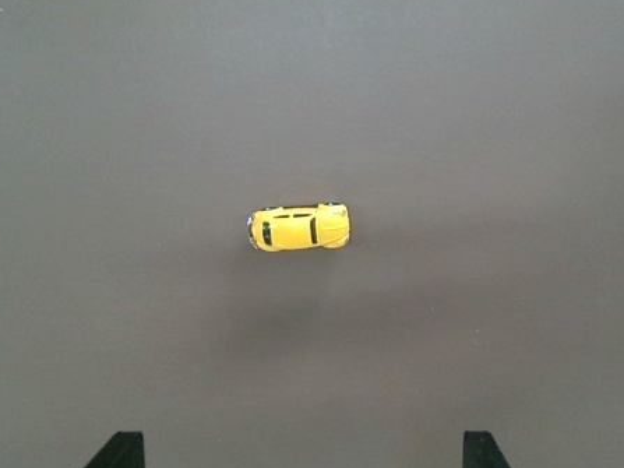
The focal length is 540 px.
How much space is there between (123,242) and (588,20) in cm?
55.3

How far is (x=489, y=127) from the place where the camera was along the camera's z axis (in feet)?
1.87

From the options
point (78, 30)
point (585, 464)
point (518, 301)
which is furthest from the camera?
point (585, 464)

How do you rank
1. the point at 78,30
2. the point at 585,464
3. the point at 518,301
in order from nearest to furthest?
the point at 78,30, the point at 518,301, the point at 585,464

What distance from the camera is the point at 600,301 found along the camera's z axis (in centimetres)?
60.7

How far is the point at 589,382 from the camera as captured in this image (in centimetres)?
63.1

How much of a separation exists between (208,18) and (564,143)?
39.8 cm

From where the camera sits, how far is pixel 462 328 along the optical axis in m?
0.62

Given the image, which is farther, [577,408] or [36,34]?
[577,408]

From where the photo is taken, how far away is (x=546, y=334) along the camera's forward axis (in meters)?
0.62

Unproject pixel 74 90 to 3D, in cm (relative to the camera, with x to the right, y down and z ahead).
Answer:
(-25.2, -15.3, 58.5)

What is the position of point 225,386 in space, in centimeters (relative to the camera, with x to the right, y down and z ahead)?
(-10.4, 18.4, 65.8)

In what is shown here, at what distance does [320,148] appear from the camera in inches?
23.03

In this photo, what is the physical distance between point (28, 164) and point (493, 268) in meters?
0.53

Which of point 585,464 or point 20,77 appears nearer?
point 20,77

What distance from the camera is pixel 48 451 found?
69.3 centimetres

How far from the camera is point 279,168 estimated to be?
1.944 ft

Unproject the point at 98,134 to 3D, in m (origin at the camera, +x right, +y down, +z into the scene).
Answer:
(-0.230, -0.107, 0.595)

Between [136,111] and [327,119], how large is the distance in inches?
8.06

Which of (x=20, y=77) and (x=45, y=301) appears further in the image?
(x=45, y=301)

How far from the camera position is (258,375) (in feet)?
2.14

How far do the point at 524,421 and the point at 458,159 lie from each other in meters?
0.33

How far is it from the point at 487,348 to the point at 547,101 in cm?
28.7
